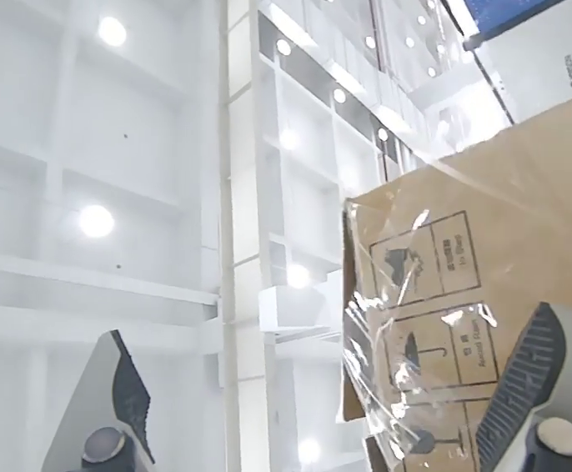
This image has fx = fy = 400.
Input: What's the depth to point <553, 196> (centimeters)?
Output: 13.4cm.
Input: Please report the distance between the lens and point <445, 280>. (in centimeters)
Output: 15.7cm.
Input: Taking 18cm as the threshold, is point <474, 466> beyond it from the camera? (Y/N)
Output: N.
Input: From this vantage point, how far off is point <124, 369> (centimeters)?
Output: 10.4cm.
